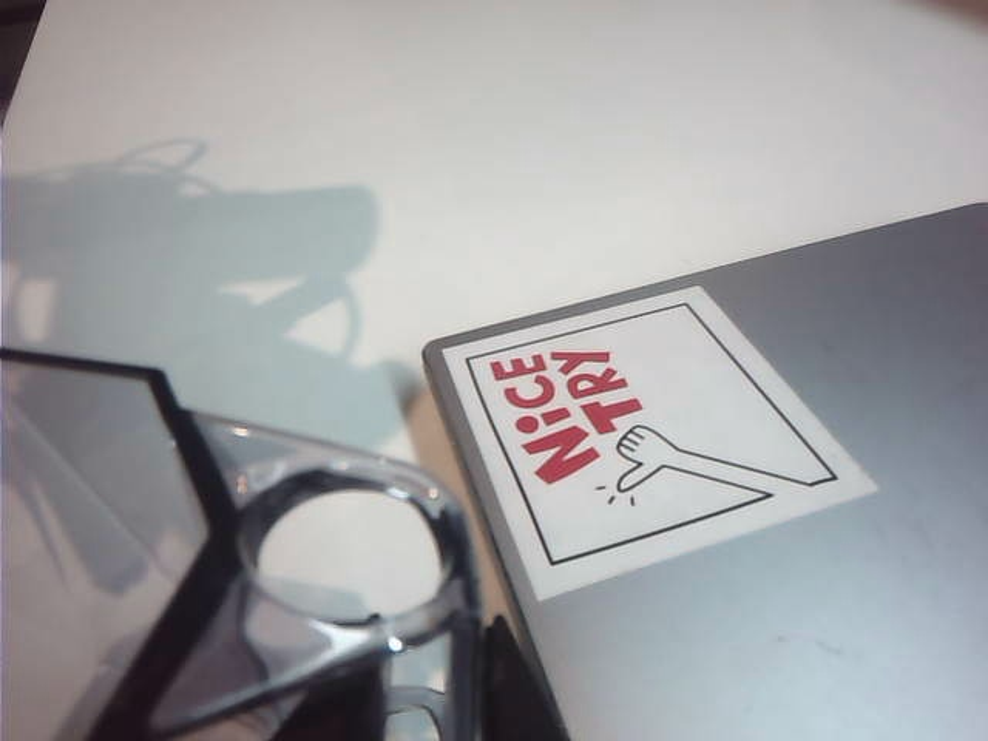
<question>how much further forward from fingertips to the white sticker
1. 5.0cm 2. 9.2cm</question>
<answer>2. 9.2cm</answer>
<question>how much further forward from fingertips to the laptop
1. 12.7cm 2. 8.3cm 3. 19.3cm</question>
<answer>2. 8.3cm</answer>
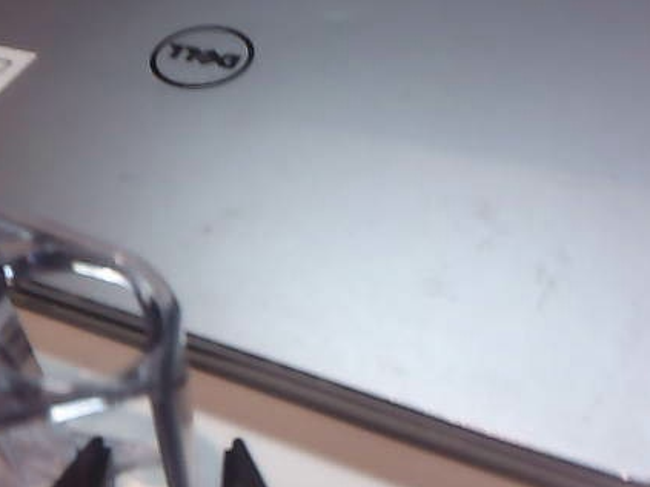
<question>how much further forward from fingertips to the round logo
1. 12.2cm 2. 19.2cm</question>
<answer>2. 19.2cm</answer>
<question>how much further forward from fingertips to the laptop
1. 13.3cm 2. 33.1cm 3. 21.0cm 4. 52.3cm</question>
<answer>1. 13.3cm</answer>
